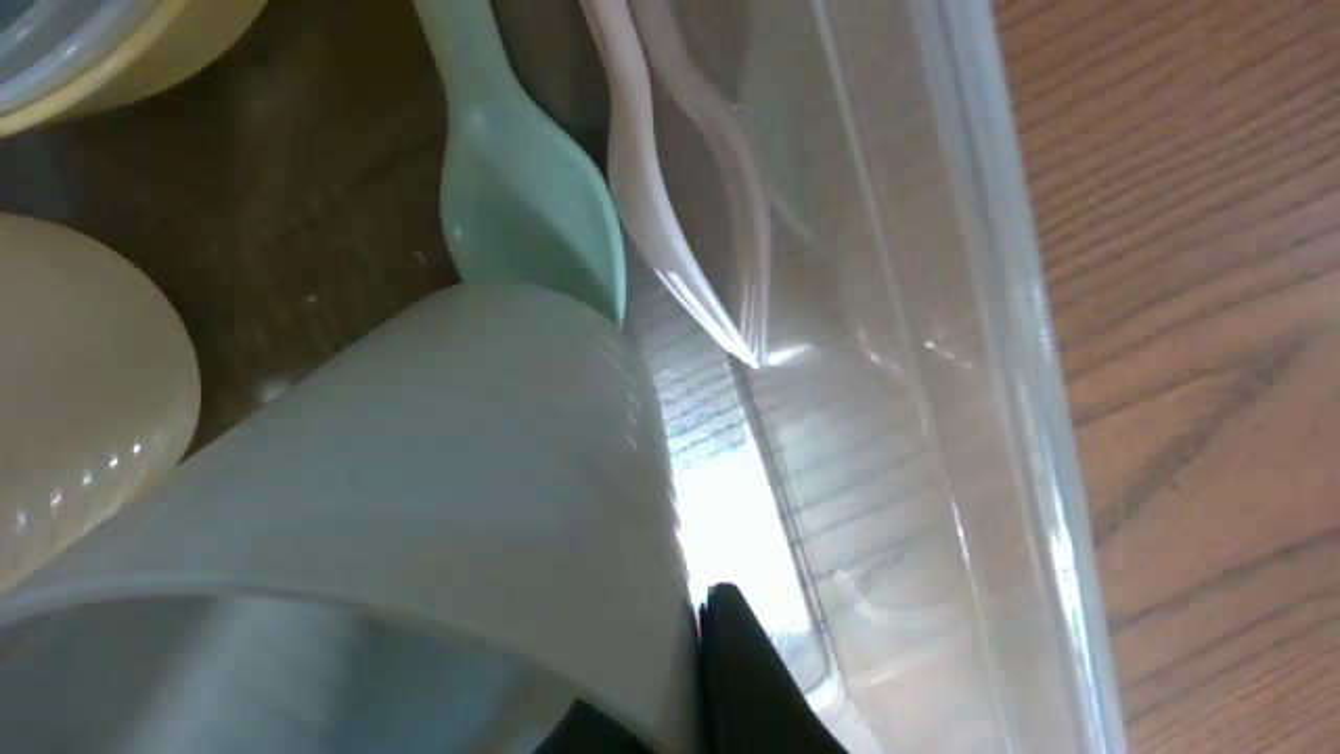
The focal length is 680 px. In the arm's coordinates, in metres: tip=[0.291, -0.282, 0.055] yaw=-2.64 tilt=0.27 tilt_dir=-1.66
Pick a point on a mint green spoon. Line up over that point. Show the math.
Mint green spoon: at (528, 206)
Where the gripper would land: (630, 462)
Offset right in the image ≈ -0.020 m
Offset up in the image ≈ 0.057 m
Image right, in the arm's axes = (cos(yaw), sin(yaw)) = (cos(-2.64), sin(-2.64)) = (-0.877, -0.481)
Image up, in the arm's axes = (-sin(yaw), cos(yaw)) = (0.481, -0.877)
Move = offset right × image right + offset up × image up = -0.020 × (-0.877, -0.481) + 0.057 × (0.481, -0.877) = (0.045, -0.040) m
Target = tip + move = (0.291, -0.282) + (0.045, -0.040) = (0.336, -0.322) m
Length of the move = √(0.045² + (-0.040)²) = 0.060 m
Already lined up (within 0.02 m)? 0.060 ≥ 0.02, so no
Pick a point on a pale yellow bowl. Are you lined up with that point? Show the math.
Pale yellow bowl: at (174, 38)
Where the gripper would land: (630, 462)
Offset right in the image ≈ -0.074 m
Offset up in the image ≈ 0.082 m
Image right, in the arm's axes = (cos(yaw), sin(yaw)) = (cos(-2.64), sin(-2.64)) = (-0.877, -0.481)
Image up, in the arm's axes = (-sin(yaw), cos(yaw)) = (0.481, -0.877)
Move = offset right × image right + offset up × image up = -0.074 × (-0.877, -0.481) + 0.082 × (0.481, -0.877) = (0.104, -0.036) m
Target = tip + move = (0.291, -0.282) + (0.104, -0.036) = (0.395, -0.318) m
Length of the move = √(0.104² + (-0.036)²) = 0.110 m
Lined up (within 0.02 m)? 0.110 ≥ 0.02, so no
